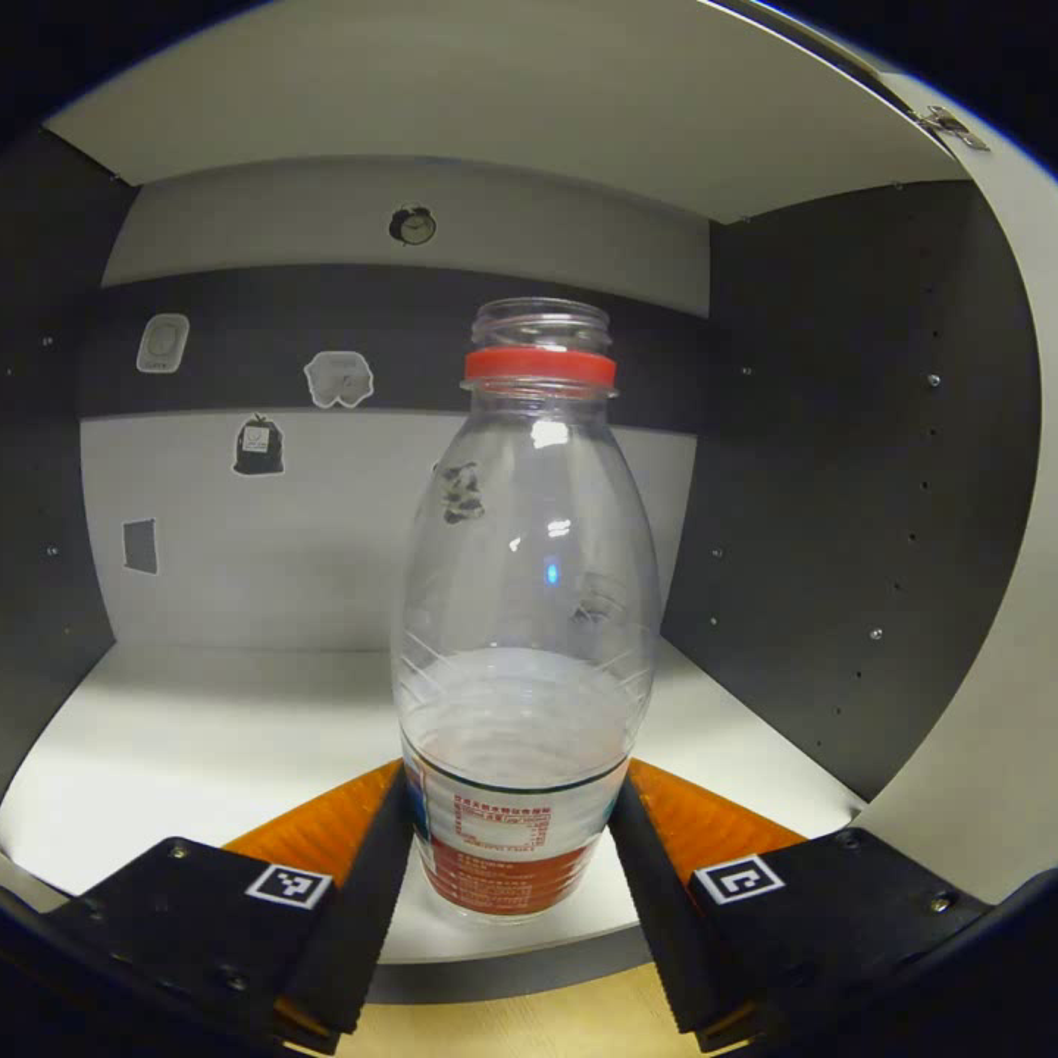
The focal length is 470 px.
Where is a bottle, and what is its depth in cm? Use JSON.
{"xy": [525, 634], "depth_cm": 7.7}
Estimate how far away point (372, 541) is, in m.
0.331
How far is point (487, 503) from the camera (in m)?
0.079
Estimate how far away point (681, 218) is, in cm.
30.7
